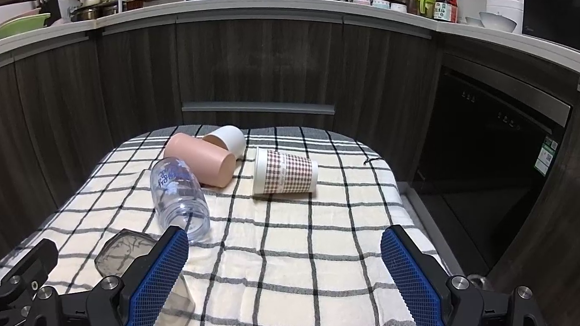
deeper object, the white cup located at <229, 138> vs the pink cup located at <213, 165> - the white cup
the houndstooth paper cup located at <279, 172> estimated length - 92 mm
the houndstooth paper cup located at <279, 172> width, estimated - 57 mm
